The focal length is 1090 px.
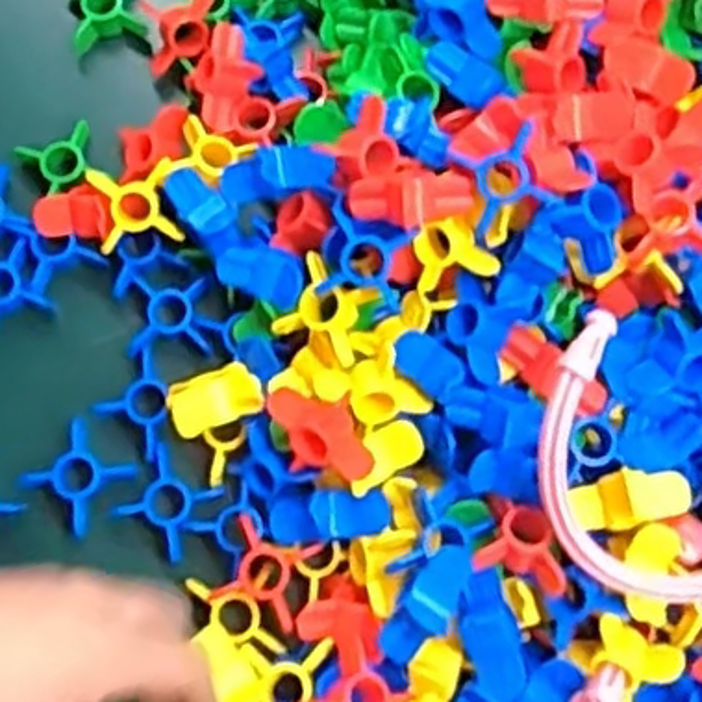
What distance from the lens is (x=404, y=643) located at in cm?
50.0

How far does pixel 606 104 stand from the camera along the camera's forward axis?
49.9cm

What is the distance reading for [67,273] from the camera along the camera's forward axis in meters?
0.58

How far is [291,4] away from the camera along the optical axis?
0.59m

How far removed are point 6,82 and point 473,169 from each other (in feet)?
0.93

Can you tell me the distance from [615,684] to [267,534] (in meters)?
0.17

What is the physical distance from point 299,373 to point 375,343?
0.04 m

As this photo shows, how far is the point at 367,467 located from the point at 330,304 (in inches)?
3.01

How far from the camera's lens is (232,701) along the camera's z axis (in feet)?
1.63

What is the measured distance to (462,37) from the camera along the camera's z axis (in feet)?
1.70

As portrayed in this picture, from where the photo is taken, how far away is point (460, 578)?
0.50 metres

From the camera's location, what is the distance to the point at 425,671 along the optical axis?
20.07 inches

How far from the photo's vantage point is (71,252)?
0.56 metres

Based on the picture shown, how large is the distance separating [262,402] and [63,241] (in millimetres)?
137

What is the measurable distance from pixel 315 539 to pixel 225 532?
0.05 metres

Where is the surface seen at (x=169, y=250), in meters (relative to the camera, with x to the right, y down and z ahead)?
(-0.093, -0.052, 0.561)

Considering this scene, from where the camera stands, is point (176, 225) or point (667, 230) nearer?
point (667, 230)

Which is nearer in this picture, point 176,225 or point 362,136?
point 362,136

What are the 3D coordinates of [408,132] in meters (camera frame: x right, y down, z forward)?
(0.027, -0.102, 0.500)

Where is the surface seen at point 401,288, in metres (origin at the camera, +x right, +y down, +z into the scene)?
(0.024, -0.031, 0.530)
